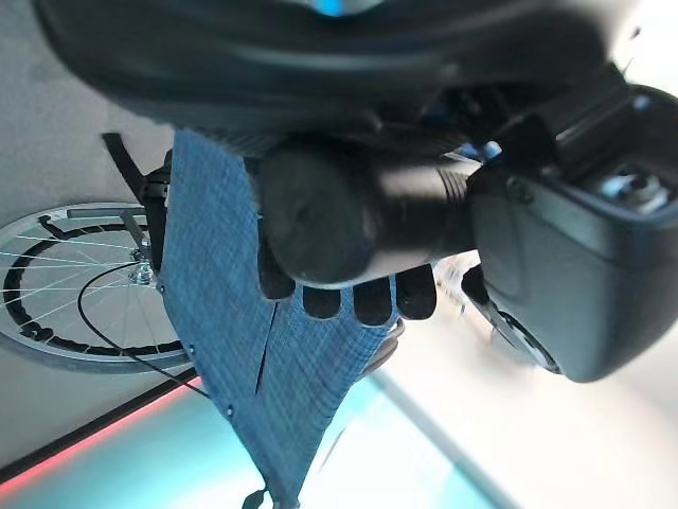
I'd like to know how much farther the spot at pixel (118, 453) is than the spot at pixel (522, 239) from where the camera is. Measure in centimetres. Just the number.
100.3
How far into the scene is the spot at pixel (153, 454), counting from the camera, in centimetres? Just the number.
108.2
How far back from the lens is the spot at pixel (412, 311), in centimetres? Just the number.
13.6
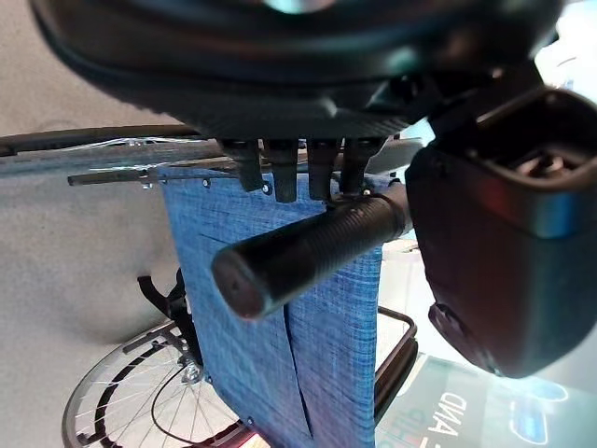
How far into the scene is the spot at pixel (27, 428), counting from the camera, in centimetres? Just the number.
62.6
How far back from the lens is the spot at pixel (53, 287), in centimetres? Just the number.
64.9
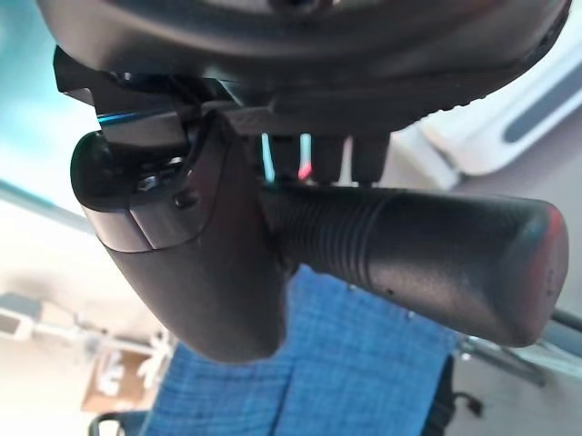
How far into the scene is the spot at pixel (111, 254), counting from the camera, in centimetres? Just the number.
5.5
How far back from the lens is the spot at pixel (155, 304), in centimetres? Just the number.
6.3
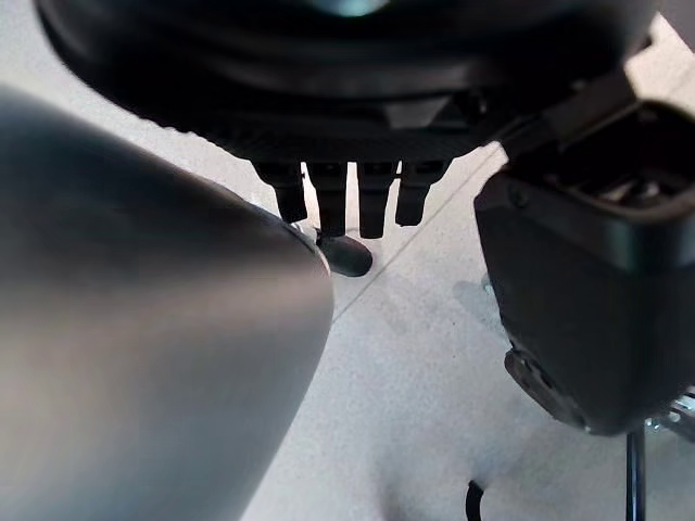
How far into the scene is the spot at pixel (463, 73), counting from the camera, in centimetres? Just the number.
4.9
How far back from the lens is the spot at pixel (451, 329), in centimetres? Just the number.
60.4
